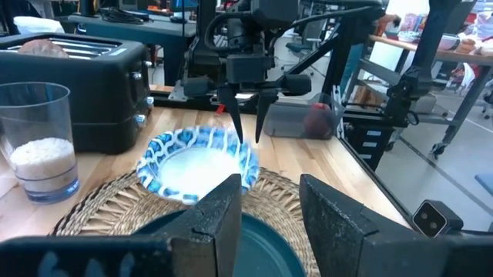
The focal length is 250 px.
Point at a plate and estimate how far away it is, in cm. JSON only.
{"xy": [194, 155], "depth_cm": 42.3}
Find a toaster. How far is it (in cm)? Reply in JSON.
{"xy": [103, 71], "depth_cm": 38.9}
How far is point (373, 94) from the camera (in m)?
3.262
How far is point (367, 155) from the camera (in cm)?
80.5
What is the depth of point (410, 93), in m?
0.716
